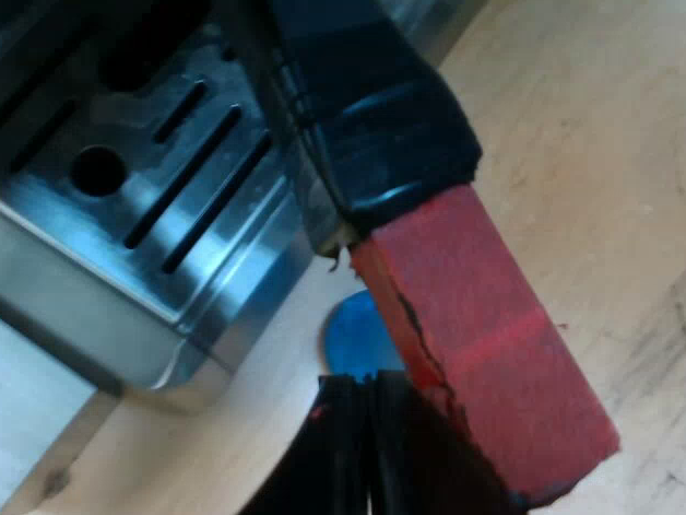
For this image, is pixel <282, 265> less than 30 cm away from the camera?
yes
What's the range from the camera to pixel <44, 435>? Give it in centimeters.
~21.4 cm
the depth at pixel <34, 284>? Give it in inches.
~8.8 in
